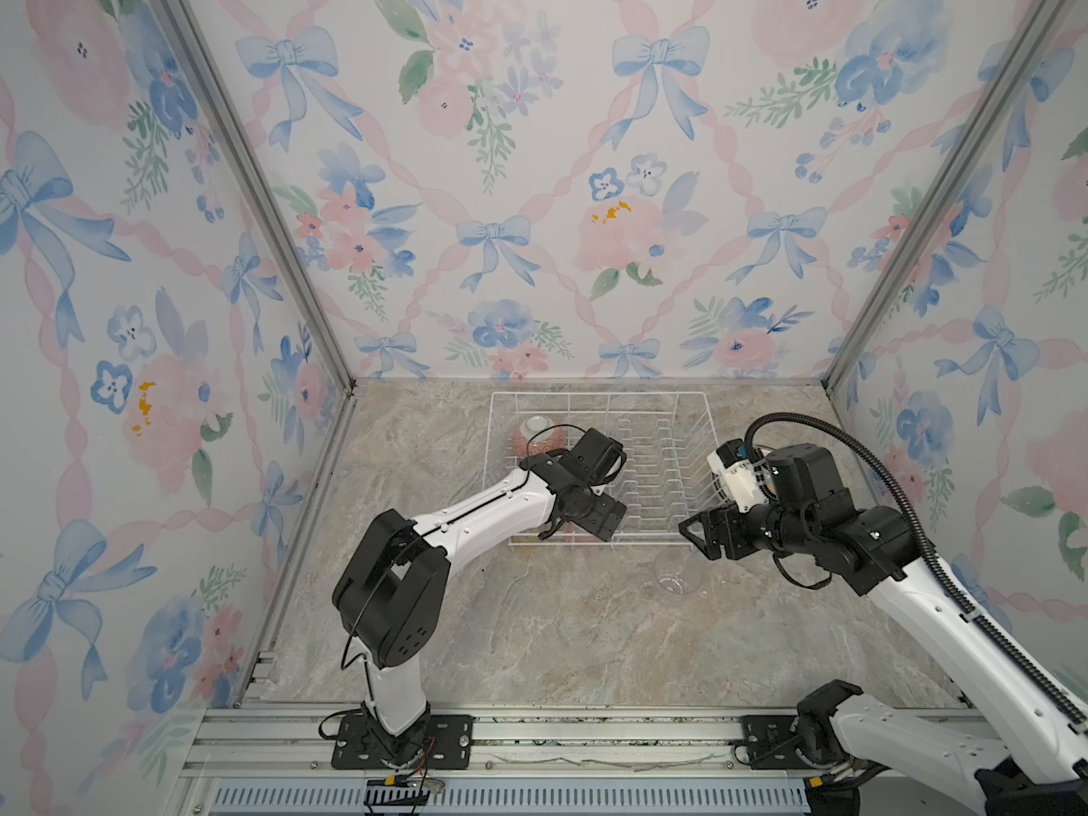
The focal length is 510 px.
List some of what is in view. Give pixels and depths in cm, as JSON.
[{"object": "clear drinking glass", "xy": [681, 572], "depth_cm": 89.4}]
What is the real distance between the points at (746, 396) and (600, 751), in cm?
82.0
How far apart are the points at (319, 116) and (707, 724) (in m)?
1.142
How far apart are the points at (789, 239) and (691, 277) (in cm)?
19.5
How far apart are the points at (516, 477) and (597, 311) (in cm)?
61.3
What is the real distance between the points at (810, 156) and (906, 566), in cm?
72.9
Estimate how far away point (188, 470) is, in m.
0.732
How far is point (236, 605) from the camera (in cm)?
84.3
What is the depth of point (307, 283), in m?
1.034
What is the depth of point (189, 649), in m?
0.738
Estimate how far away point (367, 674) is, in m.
0.559
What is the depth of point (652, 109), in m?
0.823
